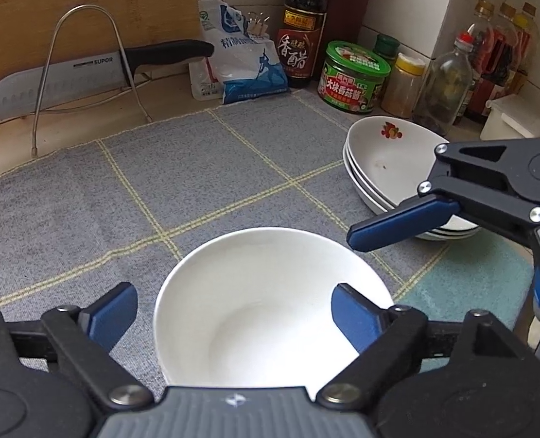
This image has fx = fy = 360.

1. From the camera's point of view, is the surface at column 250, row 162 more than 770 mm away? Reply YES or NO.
NO
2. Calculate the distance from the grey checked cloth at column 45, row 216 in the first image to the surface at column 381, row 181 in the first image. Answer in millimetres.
Approximately 346 mm
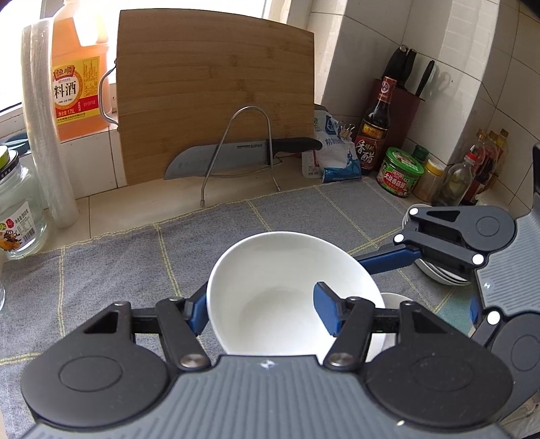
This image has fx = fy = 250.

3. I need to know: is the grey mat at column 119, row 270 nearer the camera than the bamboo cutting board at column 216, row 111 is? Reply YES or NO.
YES
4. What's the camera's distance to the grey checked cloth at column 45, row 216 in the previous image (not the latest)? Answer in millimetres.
Approximately 271 mm
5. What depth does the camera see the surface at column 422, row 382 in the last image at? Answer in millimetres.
Approximately 43 mm
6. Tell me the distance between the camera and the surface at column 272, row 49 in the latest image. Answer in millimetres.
Approximately 345 mm
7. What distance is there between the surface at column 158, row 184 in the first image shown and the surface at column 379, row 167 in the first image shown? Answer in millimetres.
Approximately 252 mm
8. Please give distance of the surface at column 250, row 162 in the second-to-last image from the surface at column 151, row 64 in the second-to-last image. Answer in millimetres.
Approximately 169 mm
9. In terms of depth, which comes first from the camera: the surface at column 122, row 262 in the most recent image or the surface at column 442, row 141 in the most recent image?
The surface at column 122, row 262 in the most recent image
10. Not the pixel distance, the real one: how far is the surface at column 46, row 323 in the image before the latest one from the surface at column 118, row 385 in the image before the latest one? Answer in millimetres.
Approximately 42 mm
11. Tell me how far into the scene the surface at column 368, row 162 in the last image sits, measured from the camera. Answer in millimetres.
Approximately 545 mm
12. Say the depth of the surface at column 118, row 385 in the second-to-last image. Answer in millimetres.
Approximately 61 mm
